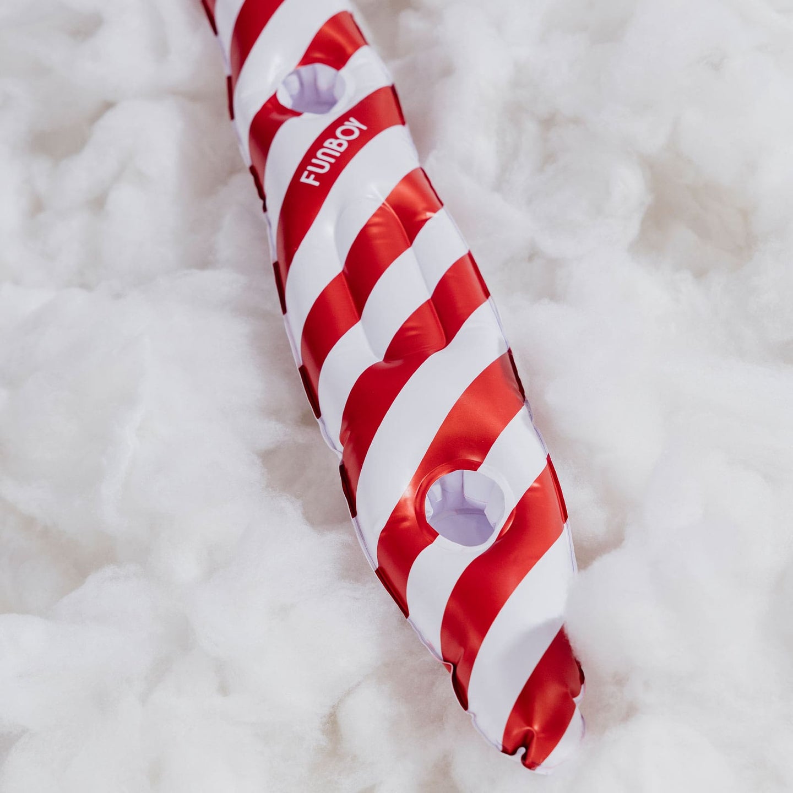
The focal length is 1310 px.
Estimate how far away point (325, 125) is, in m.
1.655
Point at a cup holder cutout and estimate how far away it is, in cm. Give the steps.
Location: (465, 506)
Edge pixels: (424, 502), (504, 511)
Size in the image = sqrt((504 - 424)**2 + (511 - 502)**2) = 81 px
Physical size ~ 9.0 cm
Depth = focal length * physical size / size in the image = 1310 * 9.0 / 81 = 145.6 cm
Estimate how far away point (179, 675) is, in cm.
148.8
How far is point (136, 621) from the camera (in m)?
1.524
